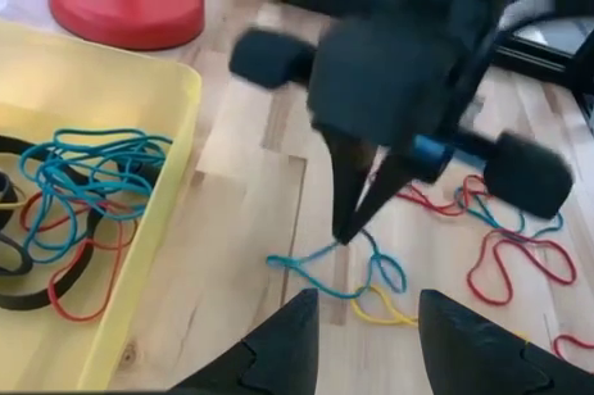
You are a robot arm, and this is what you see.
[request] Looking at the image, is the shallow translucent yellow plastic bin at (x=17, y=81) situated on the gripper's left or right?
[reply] Left
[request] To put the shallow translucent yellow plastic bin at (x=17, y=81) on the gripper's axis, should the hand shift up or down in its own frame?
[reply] Up
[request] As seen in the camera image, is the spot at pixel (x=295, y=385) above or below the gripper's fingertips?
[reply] Below
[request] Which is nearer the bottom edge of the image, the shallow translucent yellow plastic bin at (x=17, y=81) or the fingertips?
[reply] The fingertips
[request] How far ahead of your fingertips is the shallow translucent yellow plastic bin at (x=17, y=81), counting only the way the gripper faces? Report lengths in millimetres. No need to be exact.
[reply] Around 237 millimetres
